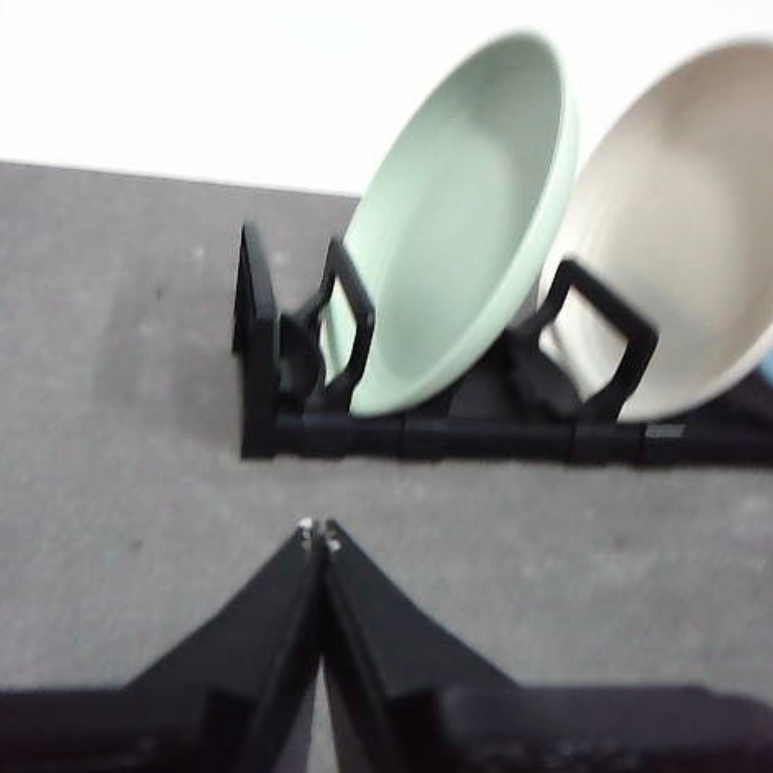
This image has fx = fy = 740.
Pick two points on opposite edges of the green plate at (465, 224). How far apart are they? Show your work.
True size: about 18.2 cm
Edge pixels: (353, 405), (554, 53)
Size in pixels = sqrt((554 - 353)^2 + (405 - 53)^2) = 405 px
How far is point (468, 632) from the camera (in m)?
0.29
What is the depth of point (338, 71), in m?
0.71
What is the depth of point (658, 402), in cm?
37.6
